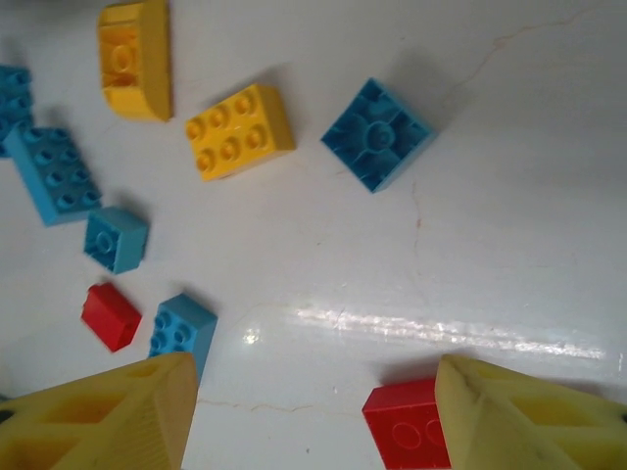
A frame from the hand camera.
**In a left-right flipped copy of this picture, which side would the yellow block at <133, 29> be on relative to the small blue cube at <377, 136>, left or right?**
right

**If a cloth were dragged sideways across the view toward the right, which would be the final one it met, the yellow block at <133, 29> or the small yellow plastic brick at <240, 132>?**
the small yellow plastic brick

**With y measured downward from the top of the image, whose center has the lower y number, the yellow block at <133, 29> or the small yellow plastic brick at <240, 132>?**
the yellow block

